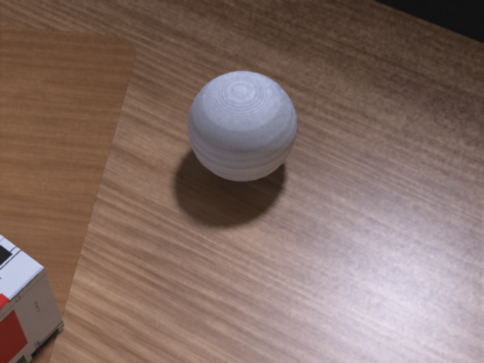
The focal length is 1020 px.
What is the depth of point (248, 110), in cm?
49.9
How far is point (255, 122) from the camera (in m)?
0.499
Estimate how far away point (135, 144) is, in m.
0.557
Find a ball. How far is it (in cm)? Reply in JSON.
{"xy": [242, 125], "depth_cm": 49.8}
